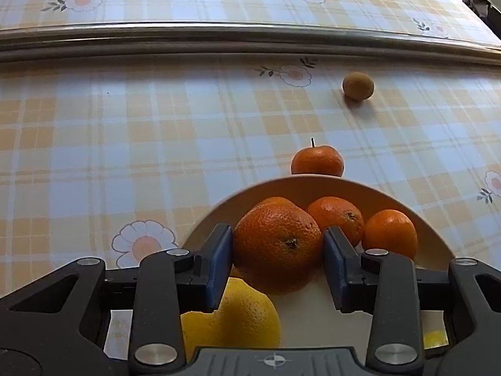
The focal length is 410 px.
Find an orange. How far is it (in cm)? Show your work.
Pixel: (330, 211)
Opposite edges: (309, 205), (363, 229)
Size in pixels = sqrt((363 - 309)**2 + (229 - 205)**2) = 59 px
Physical size ~ 3.7 cm
Depth = focal length * physical size / size in pixels = 410 * 3.7 / 59 = 25.7 cm
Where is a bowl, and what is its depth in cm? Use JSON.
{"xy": [311, 321], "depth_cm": 22.4}
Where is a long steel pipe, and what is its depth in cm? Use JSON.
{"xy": [87, 38], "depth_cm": 30.1}
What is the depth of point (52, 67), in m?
0.300
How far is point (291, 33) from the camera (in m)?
0.369
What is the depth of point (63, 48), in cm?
29.6
